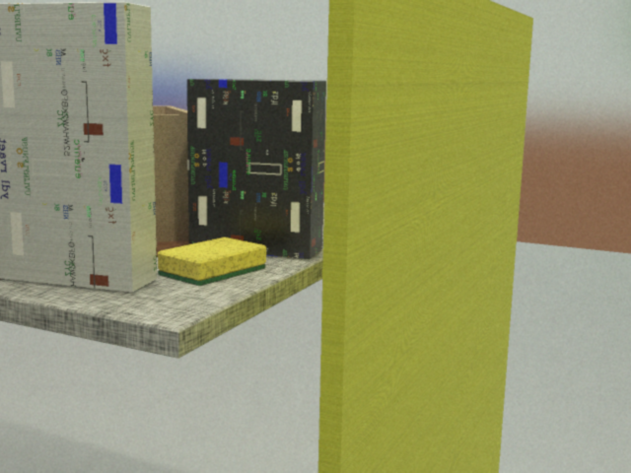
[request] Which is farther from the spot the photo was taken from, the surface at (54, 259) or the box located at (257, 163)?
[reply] box located at (257, 163)
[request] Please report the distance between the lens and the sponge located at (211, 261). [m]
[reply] 0.834
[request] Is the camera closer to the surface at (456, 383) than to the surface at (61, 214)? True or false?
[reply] false
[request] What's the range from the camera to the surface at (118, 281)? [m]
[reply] 0.792
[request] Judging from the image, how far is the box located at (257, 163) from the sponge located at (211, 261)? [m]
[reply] 0.165
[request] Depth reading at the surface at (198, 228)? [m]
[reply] 0.980
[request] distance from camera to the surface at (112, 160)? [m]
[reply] 0.766
